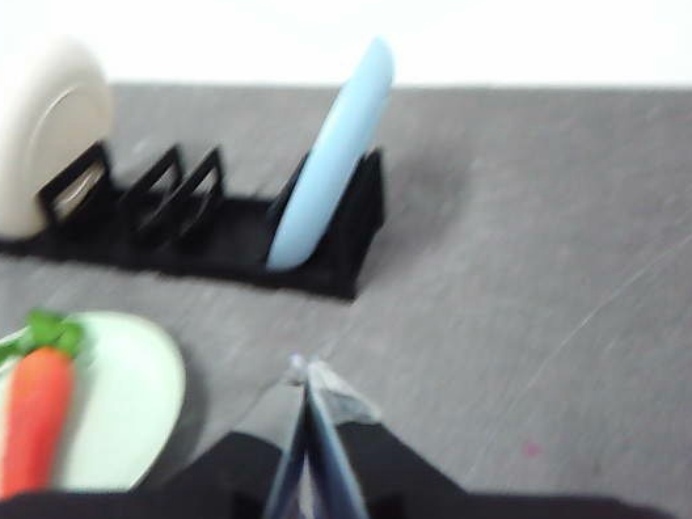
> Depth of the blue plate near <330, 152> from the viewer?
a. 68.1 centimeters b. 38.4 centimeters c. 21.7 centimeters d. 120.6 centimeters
b
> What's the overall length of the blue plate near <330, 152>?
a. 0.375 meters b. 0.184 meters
b
